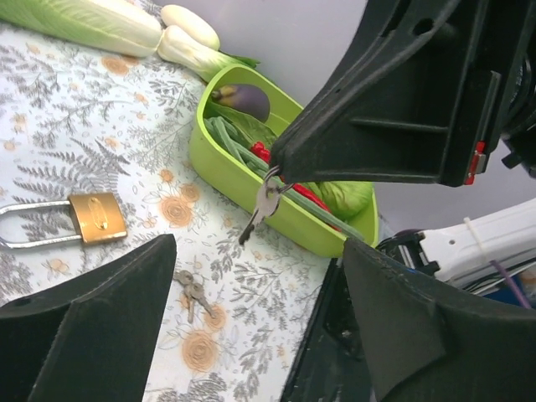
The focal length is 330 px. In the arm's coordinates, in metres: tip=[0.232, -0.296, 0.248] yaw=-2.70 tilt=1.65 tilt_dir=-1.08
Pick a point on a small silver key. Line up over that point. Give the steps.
Small silver key: at (266, 201)
Spot straight below the gripper: (258, 243)
Error right in the image ≈ -0.011 m (measured parallel to the ground, though from here the point appears right of the landing spot)
Error up in the image ≈ 0.002 m
Image right, in the arm's axes = (cos(yaw), sin(yaw)) = (cos(-2.70), sin(-2.70)) = (-0.904, -0.427)
Image up, in the arm's axes = (-sin(yaw), cos(yaw)) = (0.427, -0.904)
Move = error right · image right + error up · image up = -0.011 · (-0.904, -0.427) + 0.002 · (0.427, -0.904) = (0.011, 0.003) m
New position = tip + move = (0.232, -0.296) + (0.011, 0.003) = (0.243, -0.293) m
Length of the move = √(0.011² + 0.003²) = 0.011 m
Lined up already (within 0.02 m)? 0.011 < 0.02, so yes
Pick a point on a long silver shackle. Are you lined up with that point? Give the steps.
Long silver shackle: at (59, 204)
Spot straight below the gripper: (258, 243)
Error right in the image ≈ -0.099 m
Error up in the image ≈ 0.140 m
Image right, in the arm's axes = (cos(yaw), sin(yaw)) = (cos(-2.70), sin(-2.70)) = (-0.904, -0.427)
Image up, in the arm's axes = (-sin(yaw), cos(yaw)) = (0.427, -0.904)
Move = error right · image right + error up · image up = -0.099 · (-0.904, -0.427) + 0.140 · (0.427, -0.904) = (0.149, -0.084) m
New position = tip + move = (0.232, -0.296) + (0.149, -0.084) = (0.381, -0.380) m
Length of the move = √(0.149² + (-0.084)²) = 0.171 m
Lined up (within 0.02 m)? 0.171 ≥ 0.02, so no
